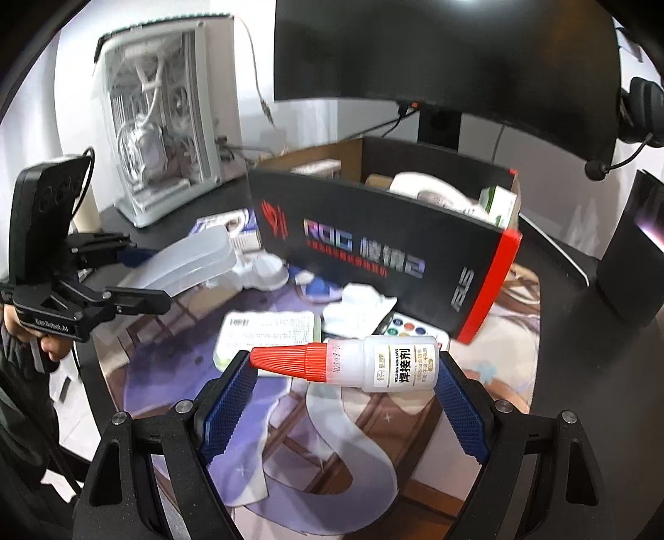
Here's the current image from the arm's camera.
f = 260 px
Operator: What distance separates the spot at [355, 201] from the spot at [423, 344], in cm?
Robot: Just about 11.4 centimeters.
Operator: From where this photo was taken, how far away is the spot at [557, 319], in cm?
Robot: It's 21.2 centimeters away.
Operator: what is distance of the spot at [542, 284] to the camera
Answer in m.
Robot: The depth is 0.255 meters.
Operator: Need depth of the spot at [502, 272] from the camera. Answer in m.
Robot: It's about 0.138 meters away.
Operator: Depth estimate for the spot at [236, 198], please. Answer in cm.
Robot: Roughly 44.8 centimeters.
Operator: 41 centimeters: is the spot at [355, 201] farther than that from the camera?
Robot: No.
